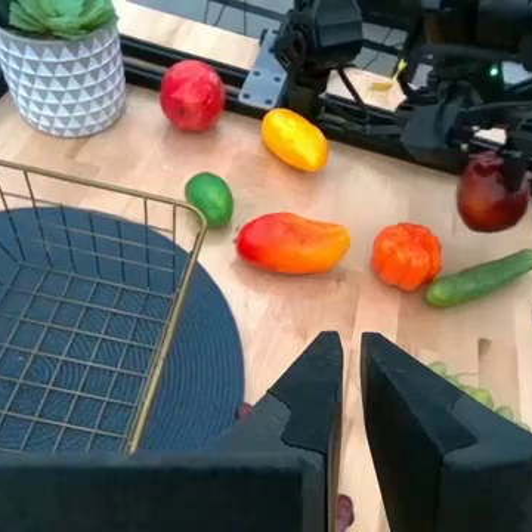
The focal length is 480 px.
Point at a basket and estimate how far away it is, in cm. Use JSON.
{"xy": [9, 294], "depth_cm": 45.9}
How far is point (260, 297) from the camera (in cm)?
51.2
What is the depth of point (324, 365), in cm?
8.5
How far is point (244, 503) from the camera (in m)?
0.036
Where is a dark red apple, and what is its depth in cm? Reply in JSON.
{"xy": [491, 192], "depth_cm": 49.8}
